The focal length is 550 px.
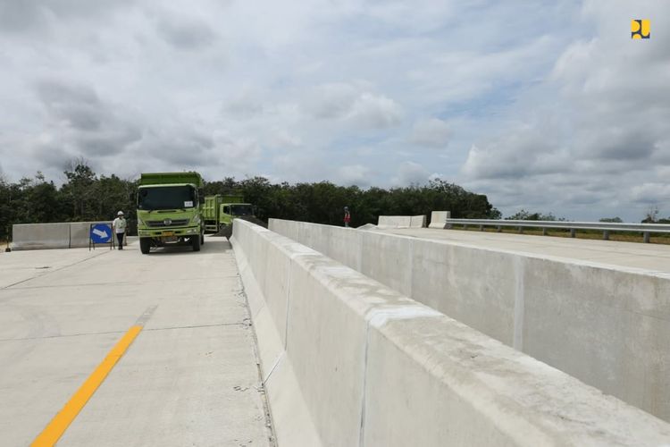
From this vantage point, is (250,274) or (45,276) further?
(45,276)

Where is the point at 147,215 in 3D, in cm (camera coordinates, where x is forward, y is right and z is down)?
(2173, -746, -30)

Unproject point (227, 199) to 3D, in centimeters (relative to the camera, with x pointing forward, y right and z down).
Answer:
(4578, -904, -199)

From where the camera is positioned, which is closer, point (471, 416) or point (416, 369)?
point (471, 416)

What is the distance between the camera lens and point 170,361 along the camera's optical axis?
21.3 feet

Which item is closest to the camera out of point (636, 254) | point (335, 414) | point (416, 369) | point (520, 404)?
point (520, 404)

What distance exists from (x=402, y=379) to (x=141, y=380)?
433 cm

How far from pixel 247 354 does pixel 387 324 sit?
4.40m

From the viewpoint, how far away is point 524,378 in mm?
1923

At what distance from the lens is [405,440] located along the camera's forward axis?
2219 millimetres

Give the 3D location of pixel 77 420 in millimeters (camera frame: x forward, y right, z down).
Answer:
(4723, -2232, 1706)

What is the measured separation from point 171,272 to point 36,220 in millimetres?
45431

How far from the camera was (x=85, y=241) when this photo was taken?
28.4 metres

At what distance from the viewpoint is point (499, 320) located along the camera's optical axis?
599cm

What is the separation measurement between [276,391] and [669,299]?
322 cm

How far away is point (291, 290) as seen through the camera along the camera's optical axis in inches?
216

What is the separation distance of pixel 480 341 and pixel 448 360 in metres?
0.39

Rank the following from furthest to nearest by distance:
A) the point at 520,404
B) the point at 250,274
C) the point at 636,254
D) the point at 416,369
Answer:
the point at 636,254 > the point at 250,274 > the point at 416,369 > the point at 520,404

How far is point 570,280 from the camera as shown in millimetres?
4906

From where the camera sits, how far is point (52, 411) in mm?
4953

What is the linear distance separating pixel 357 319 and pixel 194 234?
20.3 metres

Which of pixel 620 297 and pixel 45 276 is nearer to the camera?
pixel 620 297

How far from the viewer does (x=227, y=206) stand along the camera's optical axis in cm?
4300
